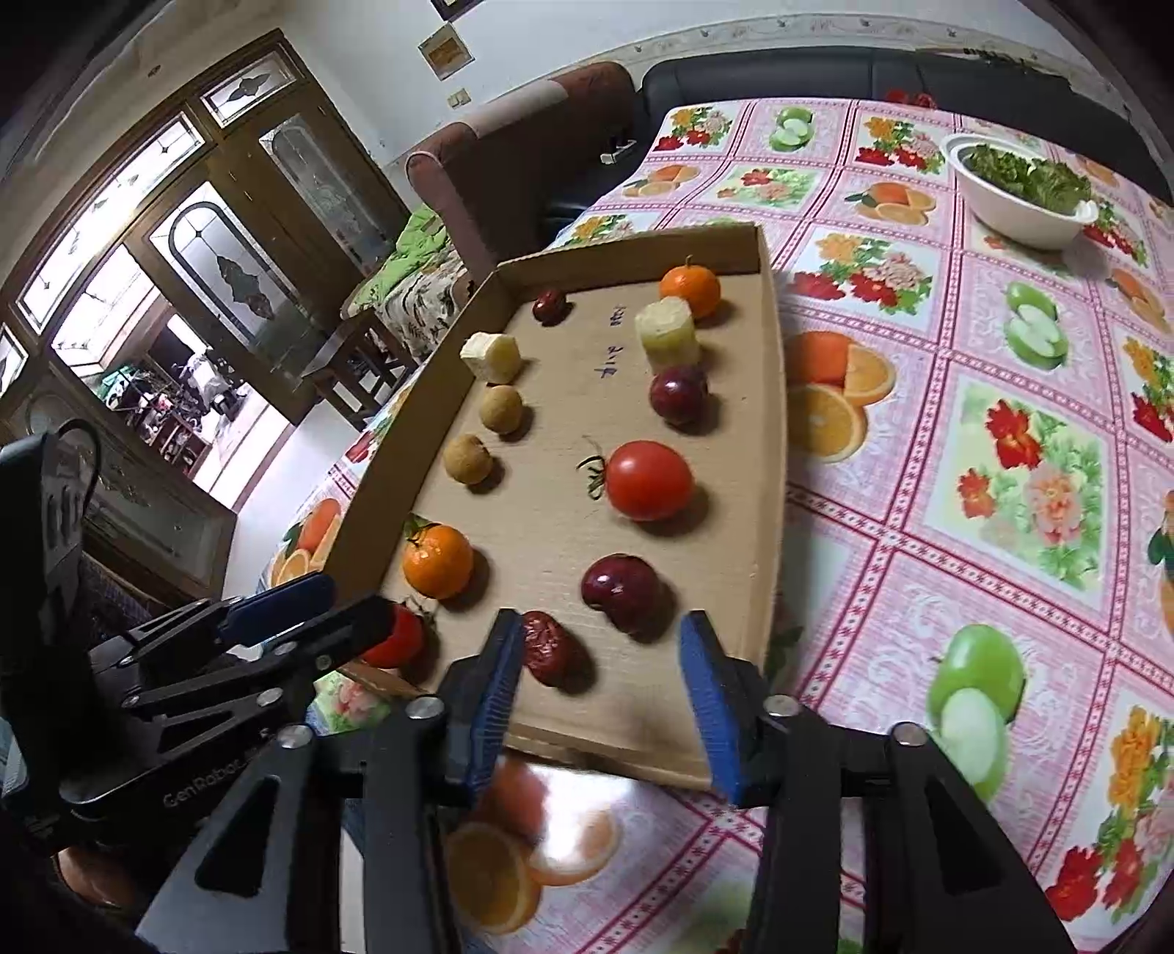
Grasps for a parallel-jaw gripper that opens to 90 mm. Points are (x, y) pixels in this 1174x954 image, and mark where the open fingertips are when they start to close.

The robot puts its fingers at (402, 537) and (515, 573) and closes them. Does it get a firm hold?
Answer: Yes

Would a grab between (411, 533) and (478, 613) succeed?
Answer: Yes

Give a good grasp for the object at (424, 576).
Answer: [[431, 507], [464, 634]]

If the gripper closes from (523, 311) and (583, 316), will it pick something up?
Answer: Yes

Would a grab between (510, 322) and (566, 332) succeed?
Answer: No

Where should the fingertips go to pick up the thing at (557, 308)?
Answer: [[521, 313], [589, 307]]

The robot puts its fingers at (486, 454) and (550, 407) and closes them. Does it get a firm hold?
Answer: No

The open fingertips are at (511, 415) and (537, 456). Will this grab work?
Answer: No

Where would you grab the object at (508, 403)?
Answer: [[469, 434], [547, 396]]

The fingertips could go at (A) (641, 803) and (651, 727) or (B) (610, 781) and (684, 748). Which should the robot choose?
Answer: A

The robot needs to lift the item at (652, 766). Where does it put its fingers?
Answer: [[620, 801], [637, 720]]

